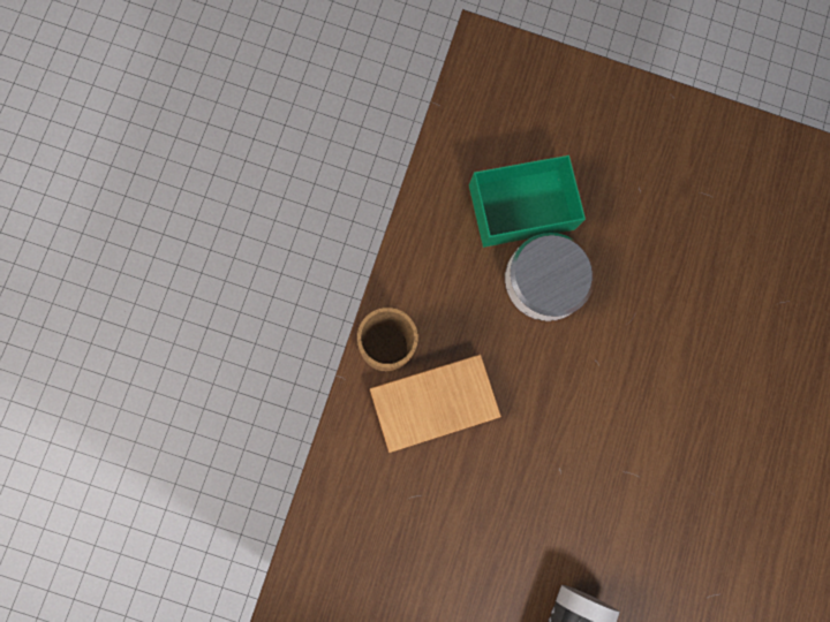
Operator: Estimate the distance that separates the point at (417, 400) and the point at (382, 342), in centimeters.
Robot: approximately 6.9 cm
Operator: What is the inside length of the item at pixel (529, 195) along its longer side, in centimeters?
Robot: approximately 9.6 cm
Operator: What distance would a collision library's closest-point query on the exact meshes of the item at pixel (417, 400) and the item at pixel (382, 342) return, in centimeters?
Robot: approximately 1.0 cm
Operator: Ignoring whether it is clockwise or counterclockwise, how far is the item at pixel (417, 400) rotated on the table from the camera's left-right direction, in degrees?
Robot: approximately 17 deg
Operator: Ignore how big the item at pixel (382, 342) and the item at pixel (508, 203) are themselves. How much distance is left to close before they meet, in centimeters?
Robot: approximately 11.8 cm
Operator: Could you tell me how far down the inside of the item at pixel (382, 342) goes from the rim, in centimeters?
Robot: approximately 7.0 cm
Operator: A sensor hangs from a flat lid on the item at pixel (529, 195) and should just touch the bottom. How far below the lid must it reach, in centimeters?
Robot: approximately 3.7 cm
